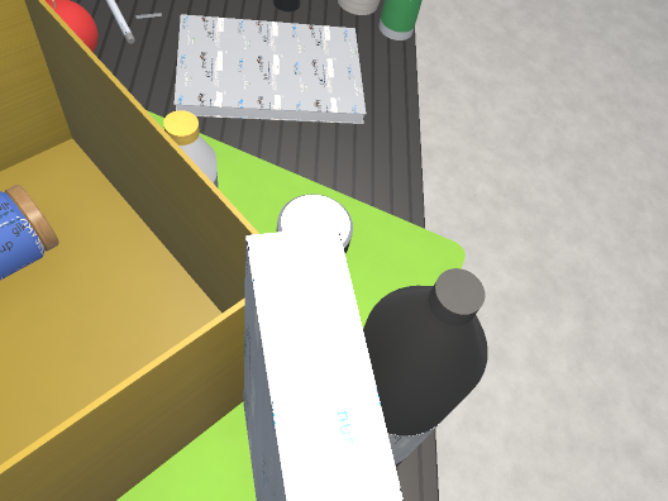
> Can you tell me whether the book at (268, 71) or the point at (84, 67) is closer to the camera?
The point at (84, 67)
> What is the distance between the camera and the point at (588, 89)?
194.3 centimeters
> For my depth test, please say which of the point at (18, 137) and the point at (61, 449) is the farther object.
The point at (18, 137)
